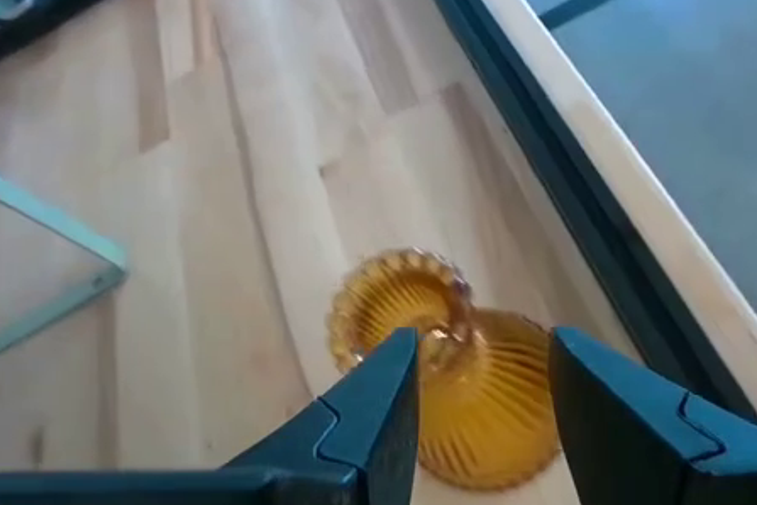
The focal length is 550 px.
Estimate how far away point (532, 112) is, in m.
0.26
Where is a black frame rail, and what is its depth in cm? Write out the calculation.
Pixel: (583, 199)
Edges: (558, 212), (604, 183)
Span in pixels = sqrt((604 - 558)^2 + (212 - 183)^2) = 54 px
Actual span: about 2.2 cm
Distance = focal length * actual span / span in pixels = 550 * 2.2 / 54 = 22.4 cm
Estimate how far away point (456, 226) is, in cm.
25.6
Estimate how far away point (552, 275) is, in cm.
23.1
